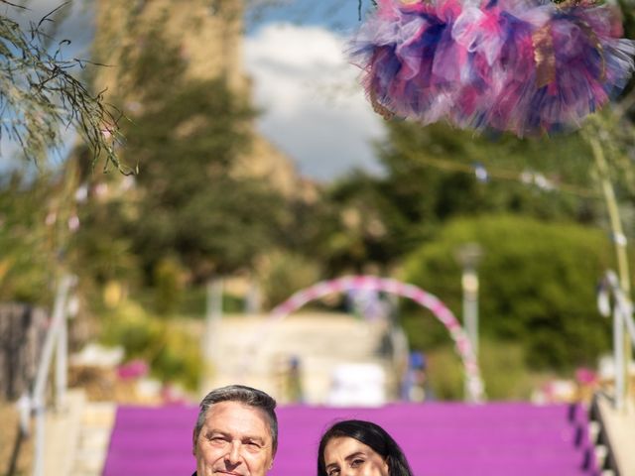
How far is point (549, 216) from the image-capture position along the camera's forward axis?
34250 millimetres

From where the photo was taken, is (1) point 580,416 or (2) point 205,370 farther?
(2) point 205,370

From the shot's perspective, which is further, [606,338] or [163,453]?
[606,338]

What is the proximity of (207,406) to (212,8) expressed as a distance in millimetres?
4202

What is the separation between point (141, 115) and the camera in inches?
730

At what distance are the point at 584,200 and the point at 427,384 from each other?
12.7 metres

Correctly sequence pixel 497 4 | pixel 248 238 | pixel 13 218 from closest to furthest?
pixel 497 4 → pixel 13 218 → pixel 248 238

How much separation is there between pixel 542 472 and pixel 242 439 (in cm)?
429

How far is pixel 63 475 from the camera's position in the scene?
768 centimetres

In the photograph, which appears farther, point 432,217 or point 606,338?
point 432,217

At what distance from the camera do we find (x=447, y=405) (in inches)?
316

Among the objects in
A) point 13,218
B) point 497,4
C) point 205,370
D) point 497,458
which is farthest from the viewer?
point 205,370

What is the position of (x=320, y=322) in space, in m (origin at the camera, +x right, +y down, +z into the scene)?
(0.11, 2.69, 39.31)

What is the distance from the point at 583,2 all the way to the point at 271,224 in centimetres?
3531

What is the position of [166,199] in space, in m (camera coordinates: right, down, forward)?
(-4.42, -1.12, 36.19)

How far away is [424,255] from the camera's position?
2477cm

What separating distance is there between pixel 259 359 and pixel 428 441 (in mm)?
22477

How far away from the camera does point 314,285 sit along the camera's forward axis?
4356 cm

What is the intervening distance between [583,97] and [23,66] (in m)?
1.72

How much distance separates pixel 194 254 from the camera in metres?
38.2

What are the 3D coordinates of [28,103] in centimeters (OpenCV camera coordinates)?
(-91, -42, 391)

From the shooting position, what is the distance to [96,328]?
18.4m

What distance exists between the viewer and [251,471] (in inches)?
138
